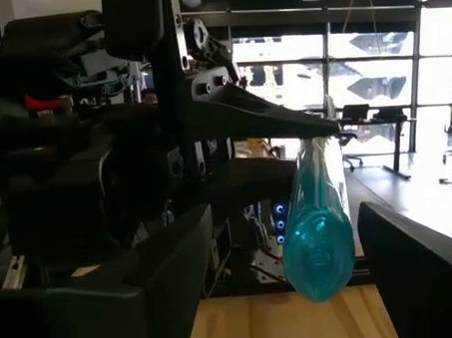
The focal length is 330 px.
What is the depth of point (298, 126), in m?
0.16
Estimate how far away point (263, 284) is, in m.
0.58
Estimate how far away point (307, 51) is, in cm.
406.6
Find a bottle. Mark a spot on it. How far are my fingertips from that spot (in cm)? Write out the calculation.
Where the fingertips would meet: pixel (292, 219), depth ≈ 10.9 cm
Bottle: pixel (318, 251), depth ≈ 9.3 cm
Forward = object depth − fingertip depth = 9.3 − 10.9 = -1.6 cm
Right of the fingertips ≈ 0.6 cm
Down from the fingertips ≈ 0.7 cm
Distance = √(forward² + right² + down²) = √((-1.6)² + 0.6² + 0.7²) = 1.8 cm
